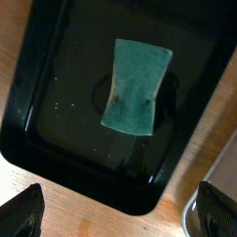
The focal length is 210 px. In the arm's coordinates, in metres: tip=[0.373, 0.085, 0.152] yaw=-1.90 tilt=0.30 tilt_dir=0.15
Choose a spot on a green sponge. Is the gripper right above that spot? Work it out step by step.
Green sponge: at (135, 87)
Where the gripper would land: (138, 129)
Offset right in the picture ≈ -0.004 m
Offset up in the picture ≈ 0.043 m
Picture right, in the arm's axes = (cos(yaw), sin(yaw)) = (cos(-1.90), sin(-1.90)) = (-0.323, -0.946)
Picture up, in the arm's axes = (-sin(yaw), cos(yaw)) = (0.946, -0.323)
Move = offset right × picture right + offset up × picture up = -0.004 × (-0.323, -0.946) + 0.043 × (0.946, -0.323) = (0.042, -0.010) m
New position = tip + move = (0.373, 0.085) + (0.042, -0.010) = (0.415, 0.075) m
Distance to move = √(0.042² + (-0.010)²) = 0.043 m
Lined up (within 0.02 m)? 0.043 ≥ 0.02, so no
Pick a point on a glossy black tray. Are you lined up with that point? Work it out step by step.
Glossy black tray: at (19, 118)
Where the gripper would land: (138, 129)
Offset right in the picture ≈ -0.141 m
Offset up in the picture ≈ 0.002 m
Picture right, in the arm's axes = (cos(yaw), sin(yaw)) = (cos(-1.90), sin(-1.90)) = (-0.323, -0.946)
Picture up, in the arm's axes = (-sin(yaw), cos(yaw)) = (0.946, -0.323)
Move = offset right × picture right + offset up × picture up = -0.141 × (-0.323, -0.946) + 0.002 × (0.946, -0.323) = (0.047, 0.133) m
New position = tip + move = (0.373, 0.085) + (0.047, 0.133) = (0.420, 0.218) m
Distance to move = √(0.047² + 0.133²) = 0.141 m
Lined up (within 0.02 m)? 0.141 ≥ 0.02, so no
